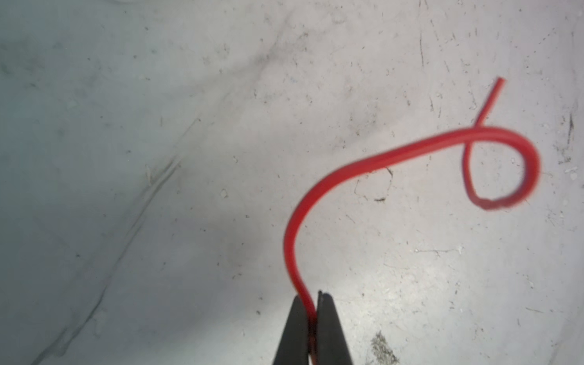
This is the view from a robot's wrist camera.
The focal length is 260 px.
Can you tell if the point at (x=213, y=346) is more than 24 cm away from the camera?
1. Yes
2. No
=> 2. No
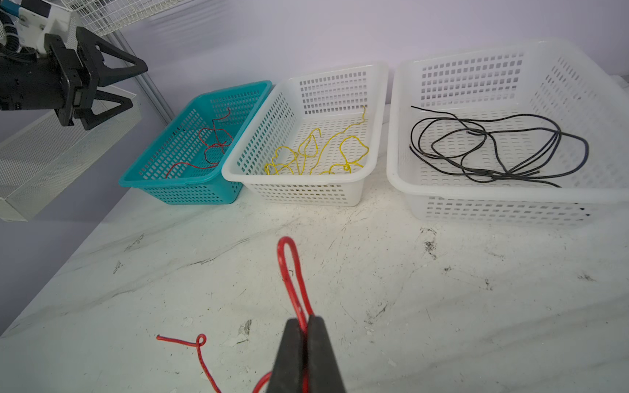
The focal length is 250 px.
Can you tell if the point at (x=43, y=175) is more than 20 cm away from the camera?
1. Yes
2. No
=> 1. Yes
